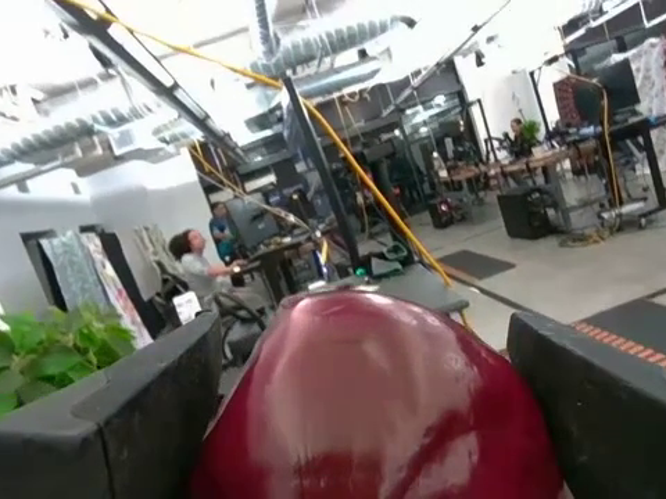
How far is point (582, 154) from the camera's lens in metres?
4.513

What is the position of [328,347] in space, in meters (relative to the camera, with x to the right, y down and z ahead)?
(-0.001, 0.018, 0.081)

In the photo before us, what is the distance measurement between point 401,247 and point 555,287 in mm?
2517

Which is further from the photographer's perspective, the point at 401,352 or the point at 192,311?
the point at 192,311

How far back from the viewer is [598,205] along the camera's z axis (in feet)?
14.766

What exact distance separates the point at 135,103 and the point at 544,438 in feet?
16.745

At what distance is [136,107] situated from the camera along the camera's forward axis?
14.874 ft

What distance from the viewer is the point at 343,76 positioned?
5.643 m

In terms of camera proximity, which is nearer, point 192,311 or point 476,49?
point 192,311

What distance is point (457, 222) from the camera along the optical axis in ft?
19.807

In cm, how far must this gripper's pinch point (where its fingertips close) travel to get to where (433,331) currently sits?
2.5

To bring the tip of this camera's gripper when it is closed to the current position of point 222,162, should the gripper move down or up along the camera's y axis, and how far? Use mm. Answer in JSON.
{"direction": "up", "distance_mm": 1071}

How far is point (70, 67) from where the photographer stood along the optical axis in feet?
13.061

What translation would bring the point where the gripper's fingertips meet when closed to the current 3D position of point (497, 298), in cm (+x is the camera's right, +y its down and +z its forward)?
(130.0, 37.4, 346.5)

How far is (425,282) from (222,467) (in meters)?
1.062

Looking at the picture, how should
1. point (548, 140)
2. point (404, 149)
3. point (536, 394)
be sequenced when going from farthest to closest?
point (404, 149) > point (548, 140) > point (536, 394)

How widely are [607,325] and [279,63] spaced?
4.030 metres

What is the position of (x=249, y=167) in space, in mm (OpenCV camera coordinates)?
(-1013, -994, 5403)

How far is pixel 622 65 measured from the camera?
4008mm

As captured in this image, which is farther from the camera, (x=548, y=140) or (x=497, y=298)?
(x=548, y=140)

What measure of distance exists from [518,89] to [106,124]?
4684 mm

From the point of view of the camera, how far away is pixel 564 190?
468.0 centimetres

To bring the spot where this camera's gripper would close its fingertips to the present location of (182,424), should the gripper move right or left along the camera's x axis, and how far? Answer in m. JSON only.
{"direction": "left", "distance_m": 0.038}

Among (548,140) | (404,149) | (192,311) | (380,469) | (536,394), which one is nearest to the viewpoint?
(380,469)

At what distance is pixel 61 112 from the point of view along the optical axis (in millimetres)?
4365

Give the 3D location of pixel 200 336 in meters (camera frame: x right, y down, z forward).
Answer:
(-0.027, 0.017, 0.090)

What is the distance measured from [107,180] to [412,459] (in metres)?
6.148
